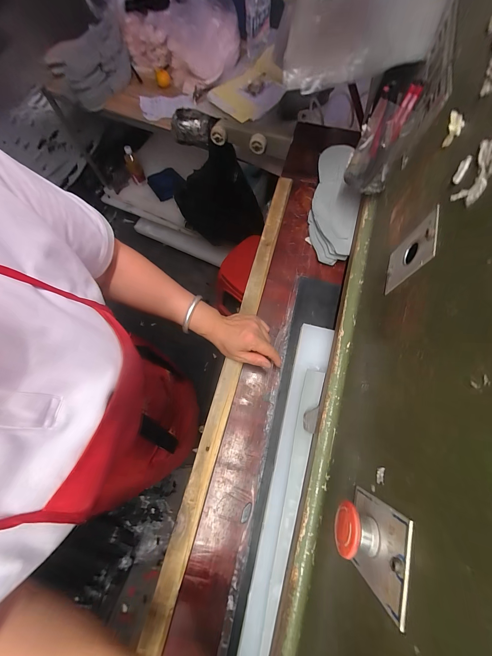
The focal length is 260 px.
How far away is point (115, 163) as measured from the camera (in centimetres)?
129.8

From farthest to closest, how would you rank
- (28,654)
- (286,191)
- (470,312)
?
(286,191) → (28,654) → (470,312)

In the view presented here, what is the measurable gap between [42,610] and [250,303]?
462 millimetres

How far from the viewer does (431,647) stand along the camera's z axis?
0.140 metres

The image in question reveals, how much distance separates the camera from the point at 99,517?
1.069 metres

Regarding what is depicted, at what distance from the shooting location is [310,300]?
0.499m

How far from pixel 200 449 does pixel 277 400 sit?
0.147 meters

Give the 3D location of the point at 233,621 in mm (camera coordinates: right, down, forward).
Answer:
(-17, 394, 346)

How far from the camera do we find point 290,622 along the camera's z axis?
11.84 inches

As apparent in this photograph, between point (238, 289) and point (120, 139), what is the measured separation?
0.990 m

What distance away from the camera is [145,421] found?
1.440 ft

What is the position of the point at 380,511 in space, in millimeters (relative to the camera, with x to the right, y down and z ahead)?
(111, 151, 213)

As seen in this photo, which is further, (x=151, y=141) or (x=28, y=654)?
(x=151, y=141)

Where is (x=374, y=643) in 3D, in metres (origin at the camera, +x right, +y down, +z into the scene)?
(0.089, 0.218, 0.178)

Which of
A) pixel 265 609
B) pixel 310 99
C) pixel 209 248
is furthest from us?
pixel 209 248

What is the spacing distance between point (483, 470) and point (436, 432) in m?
0.039

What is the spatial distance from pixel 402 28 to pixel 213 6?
88.3 centimetres

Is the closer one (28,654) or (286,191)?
(28,654)

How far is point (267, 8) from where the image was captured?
33.44 inches

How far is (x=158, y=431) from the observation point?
19.08 inches

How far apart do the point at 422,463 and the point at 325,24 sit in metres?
0.574

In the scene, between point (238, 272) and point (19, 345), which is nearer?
point (19, 345)

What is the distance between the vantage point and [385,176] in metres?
0.431
